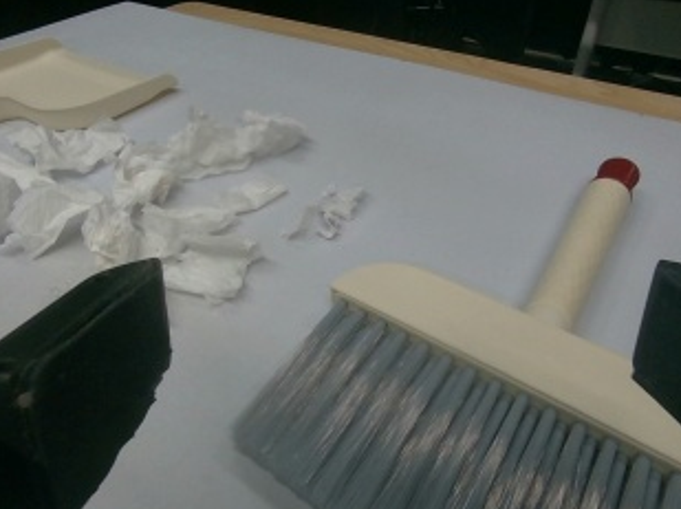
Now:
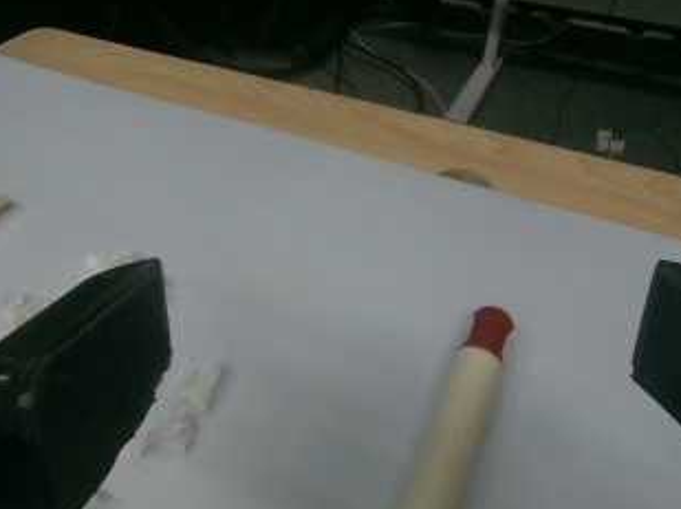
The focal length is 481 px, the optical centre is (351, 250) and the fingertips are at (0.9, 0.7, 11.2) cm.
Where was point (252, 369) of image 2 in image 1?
[389, 195]
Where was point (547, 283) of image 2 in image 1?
[667, 166]
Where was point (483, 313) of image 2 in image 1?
[610, 163]
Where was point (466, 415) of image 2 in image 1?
[600, 226]
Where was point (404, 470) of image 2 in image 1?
[536, 268]
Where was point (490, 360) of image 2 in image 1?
[621, 190]
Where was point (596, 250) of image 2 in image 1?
out of view
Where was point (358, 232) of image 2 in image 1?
[481, 122]
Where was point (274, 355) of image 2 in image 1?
[408, 189]
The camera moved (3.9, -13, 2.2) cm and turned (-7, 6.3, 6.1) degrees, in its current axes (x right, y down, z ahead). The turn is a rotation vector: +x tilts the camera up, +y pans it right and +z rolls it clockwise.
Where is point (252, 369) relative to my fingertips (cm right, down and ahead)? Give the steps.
In image 1: (389, 195)
Lens distortion: small
With the camera's turn undone = (389, 195) rotated by (7, -6.3, -6.1) degrees = (327, 134)
Parallax in y = 134 − 369 = -235 px
Pixels from centre = 134 − 250 = -116 px
Depth = (focal length × move down − pixels from centre × move ahead) ÷ parallax = (481 × (-13) − (-116) × 2.2) ÷ (-235) = (-6253 − (-255.2)) ÷ (-235) = -5997.8 ÷ (-235) = 25.5 cm
Right of the camera = (x − centre x) × depth ÷ focal length = (252 − 351) × 25.5 ÷ 481 = -5.2 cm
Down from the camera = (y − centre y) × depth ÷ focal length = (369 − 250) × 25.5 ÷ 481 = 6.3 cm
Offset = (right, down, depth) − fingertips = (-5.2, 6.3, 25.5) − (0.9, 0.7, 11.2) = (-6.1, 5.6, 14.3) cm
Is that point where the fingertips would close? no
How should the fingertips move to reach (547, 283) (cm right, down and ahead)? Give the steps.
In image 1: (667, 166)
Lens distortion: small
With the camera's turn undone = (667, 166) rotated by (7, -6.3, -6.1) degrees = (592, 81)
Parallax in y = 81 − 283 = -202 px
Pixels from centre = 81 − 250 = -169 px
Depth = (focal length × move down − pixels from centre × move ahead) ÷ parallax = (481 × (-13) − (-169) × 2.2) ÷ (-202) = (-6253 − (-371.8)) ÷ (-202) = -5881.2 ÷ (-202) = 29.1 cm
Right of the camera = (x − centre x) × depth ÷ focal length = (547 − 351) × 29.1 ÷ 481 = 11.9 cm
Down from the camera = (y − centre y) × depth ÷ focal length = (283 − 250) × 29.1 ÷ 481 = 2.0 cm
Offset = (right, down, depth) − fingertips = (11.9, 2.0, 29.1) − (0.9, 0.7, 11.2) = (11.0, 1.3, 17.9) cm
Is that point where the fingertips would close? no
